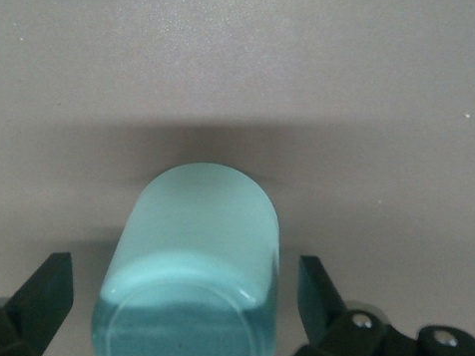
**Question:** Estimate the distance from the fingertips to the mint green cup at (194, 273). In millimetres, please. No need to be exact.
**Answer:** 57 millimetres

